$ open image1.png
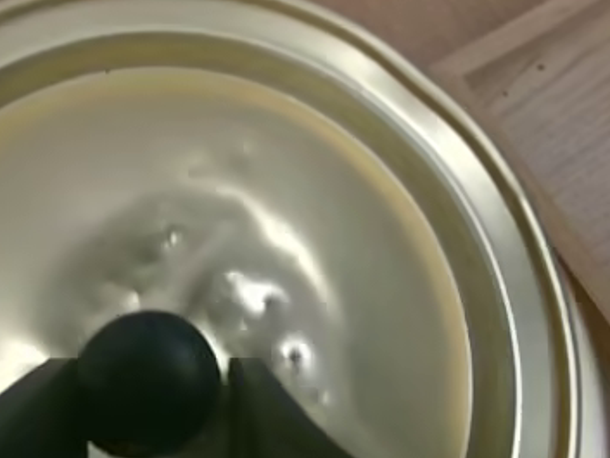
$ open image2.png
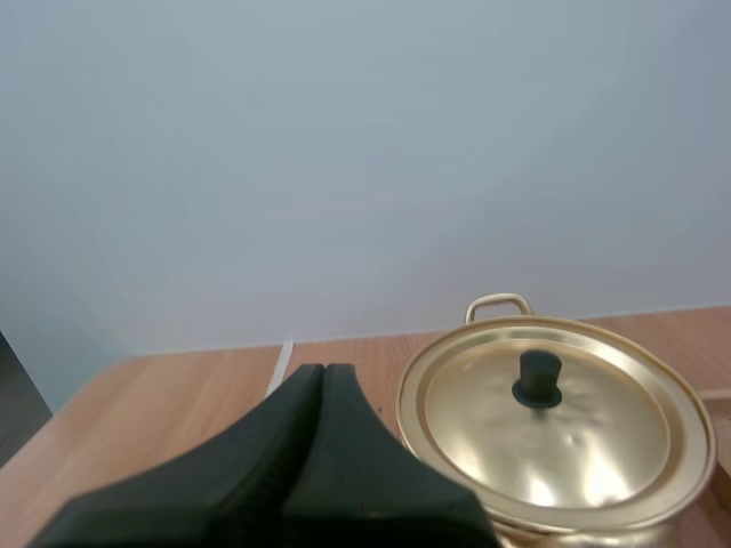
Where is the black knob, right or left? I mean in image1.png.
left
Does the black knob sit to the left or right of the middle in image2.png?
right
